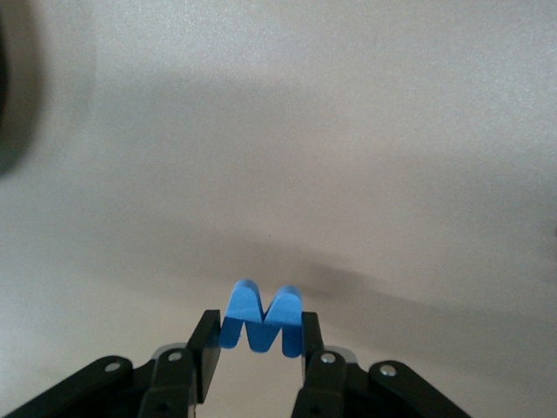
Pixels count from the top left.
The point at column 520, row 94 lies at roughly 13.5 cm from the camera.
When the point at column 98, row 391 and the point at column 322, row 172 are compared by distance to the camera, the closer is the point at column 98, row 391.
The distance between the lens and the point at column 385, row 302 is 17.0 cm.
